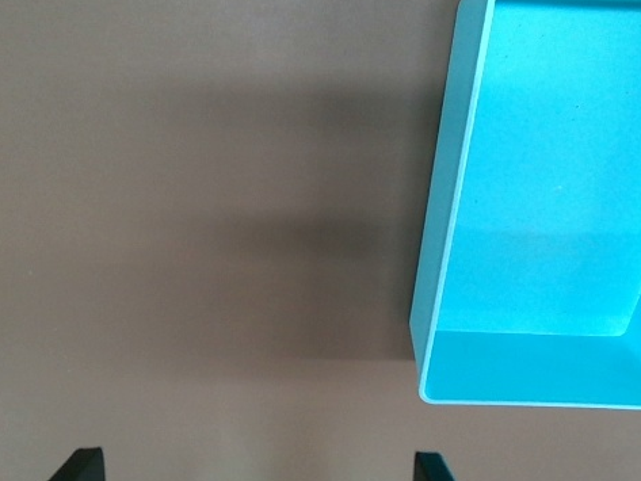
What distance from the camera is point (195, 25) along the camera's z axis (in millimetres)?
411

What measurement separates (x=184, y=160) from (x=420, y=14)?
22.3cm

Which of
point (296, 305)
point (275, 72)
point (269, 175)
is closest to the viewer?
point (275, 72)

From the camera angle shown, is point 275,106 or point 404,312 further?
point 404,312

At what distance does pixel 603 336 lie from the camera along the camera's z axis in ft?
1.756

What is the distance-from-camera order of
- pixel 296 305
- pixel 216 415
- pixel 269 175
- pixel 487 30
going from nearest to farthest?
1. pixel 487 30
2. pixel 269 175
3. pixel 296 305
4. pixel 216 415

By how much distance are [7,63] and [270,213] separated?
0.799ft

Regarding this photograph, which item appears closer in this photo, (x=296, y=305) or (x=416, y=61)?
(x=416, y=61)

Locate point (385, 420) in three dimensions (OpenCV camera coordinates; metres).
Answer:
(0.072, 0.200, 0.573)

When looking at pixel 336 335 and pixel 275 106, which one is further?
pixel 336 335

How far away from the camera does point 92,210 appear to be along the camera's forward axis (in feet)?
1.528

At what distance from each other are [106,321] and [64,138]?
0.182 metres

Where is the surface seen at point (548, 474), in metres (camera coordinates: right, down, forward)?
(0.271, 0.279, 0.614)

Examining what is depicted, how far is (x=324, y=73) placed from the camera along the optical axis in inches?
16.92

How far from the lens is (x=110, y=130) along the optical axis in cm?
43.9

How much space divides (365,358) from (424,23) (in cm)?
31.5

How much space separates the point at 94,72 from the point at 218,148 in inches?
4.50

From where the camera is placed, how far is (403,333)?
0.528 meters

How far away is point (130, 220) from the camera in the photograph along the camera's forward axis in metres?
0.471

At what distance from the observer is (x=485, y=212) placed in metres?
0.481

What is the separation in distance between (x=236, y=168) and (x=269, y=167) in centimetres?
2.8

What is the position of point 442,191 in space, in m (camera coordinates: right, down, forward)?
(0.094, -0.037, 0.413)

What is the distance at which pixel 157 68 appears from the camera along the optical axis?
422 mm
